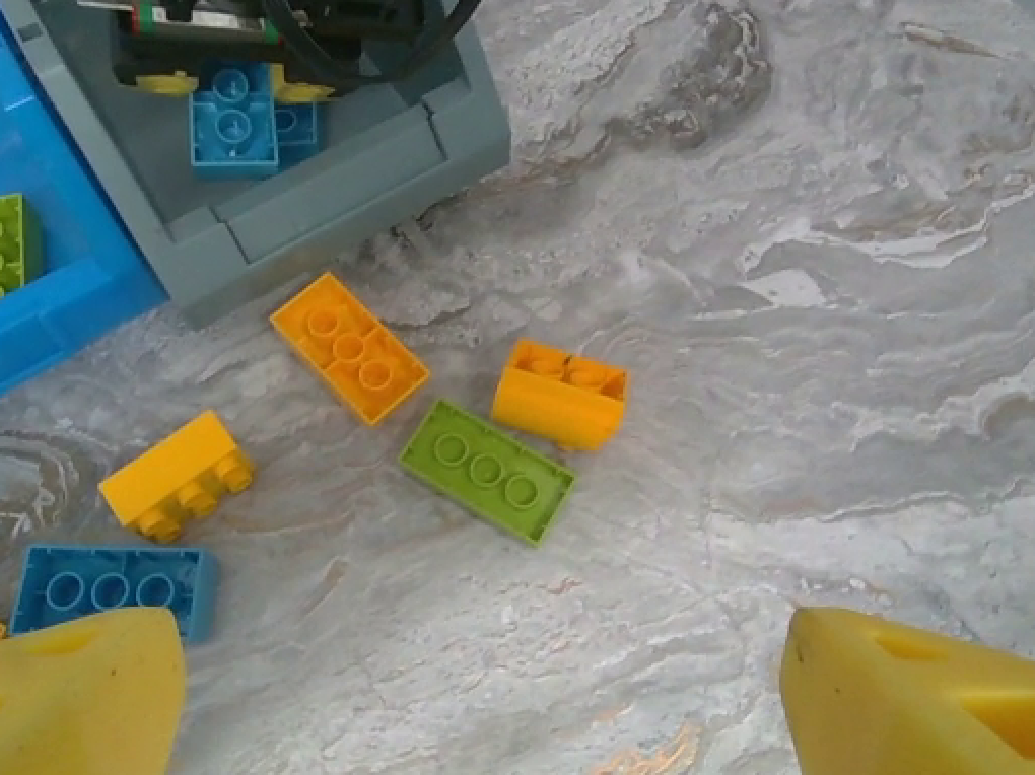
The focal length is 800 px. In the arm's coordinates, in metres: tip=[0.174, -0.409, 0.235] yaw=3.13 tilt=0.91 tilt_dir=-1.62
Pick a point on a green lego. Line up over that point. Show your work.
Green lego: at (486, 469)
Where the gripper would land: (454, 719)
Offset right in the image ≈ 0.011 m
Offset up in the image ≈ 0.089 m
Image right, in the arm's axes = (cos(yaw), sin(yaw)) = (cos(3.13), sin(3.13)) = (-1.000, 0.012)
Image up, in the arm's axes = (-sin(yaw), cos(yaw)) = (-0.012, -1.000)
Move = offset right × image right + offset up × image up = 0.011 × (-1.000, 0.012) + 0.089 × (-0.012, -1.000) = (-0.012, -0.089) m
Goal = tip + move = (0.174, -0.409) + (-0.012, -0.089) = (0.162, -0.498) m
Length of the move = √((-0.012)² + (-0.089)²) = 0.090 m
Already lined up (within 0.02 m)? 0.090 ≥ 0.02, so no
